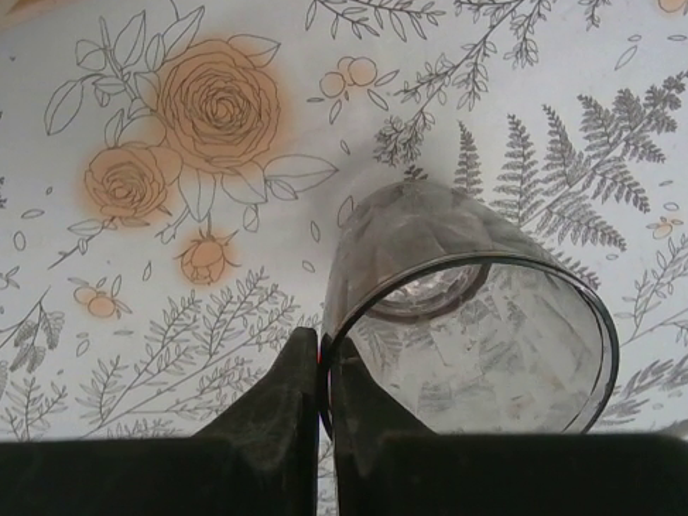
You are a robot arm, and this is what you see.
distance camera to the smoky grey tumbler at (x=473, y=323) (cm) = 19.3
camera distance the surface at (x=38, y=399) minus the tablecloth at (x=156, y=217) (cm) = 3.1
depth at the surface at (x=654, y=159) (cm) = 21.6
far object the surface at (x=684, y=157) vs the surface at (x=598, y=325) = surface at (x=684, y=157)
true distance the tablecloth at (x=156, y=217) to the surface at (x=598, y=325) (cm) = 14.5
